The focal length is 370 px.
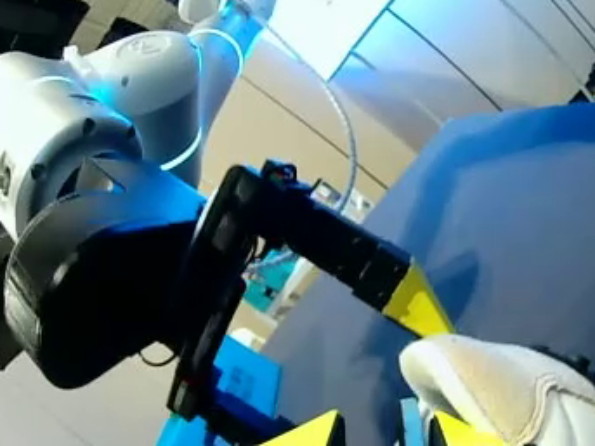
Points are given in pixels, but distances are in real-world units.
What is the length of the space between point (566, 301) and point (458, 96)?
77.30 inches

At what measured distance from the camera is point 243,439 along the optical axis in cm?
15.8

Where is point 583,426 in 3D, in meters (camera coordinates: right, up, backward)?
(0.081, -0.059, -0.070)

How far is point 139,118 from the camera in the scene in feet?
0.833

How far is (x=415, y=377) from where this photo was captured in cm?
10.4

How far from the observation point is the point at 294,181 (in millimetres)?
143

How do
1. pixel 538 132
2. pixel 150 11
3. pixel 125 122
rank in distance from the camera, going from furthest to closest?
1. pixel 150 11
2. pixel 538 132
3. pixel 125 122

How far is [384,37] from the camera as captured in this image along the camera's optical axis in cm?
181.6

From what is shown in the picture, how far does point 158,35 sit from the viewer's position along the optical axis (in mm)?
268

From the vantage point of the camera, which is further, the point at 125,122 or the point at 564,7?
the point at 564,7

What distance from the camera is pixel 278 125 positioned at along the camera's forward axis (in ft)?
6.984

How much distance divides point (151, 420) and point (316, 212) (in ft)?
7.860

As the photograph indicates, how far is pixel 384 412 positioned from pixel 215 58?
0.448 m

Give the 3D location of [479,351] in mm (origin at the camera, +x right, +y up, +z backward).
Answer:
(52, -37, -92)

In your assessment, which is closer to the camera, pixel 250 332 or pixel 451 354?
pixel 451 354

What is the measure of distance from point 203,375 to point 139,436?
7.366 feet

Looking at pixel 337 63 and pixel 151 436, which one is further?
pixel 151 436

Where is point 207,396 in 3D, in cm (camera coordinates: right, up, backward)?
(-4.9, -8.3, -16.6)

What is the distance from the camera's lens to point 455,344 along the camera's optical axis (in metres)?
0.095

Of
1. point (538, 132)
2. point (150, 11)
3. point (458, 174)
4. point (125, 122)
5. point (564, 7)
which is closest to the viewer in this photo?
point (125, 122)

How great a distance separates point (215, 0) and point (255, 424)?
583 mm

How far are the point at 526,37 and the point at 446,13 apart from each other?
1.610 feet

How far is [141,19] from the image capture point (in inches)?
152.60
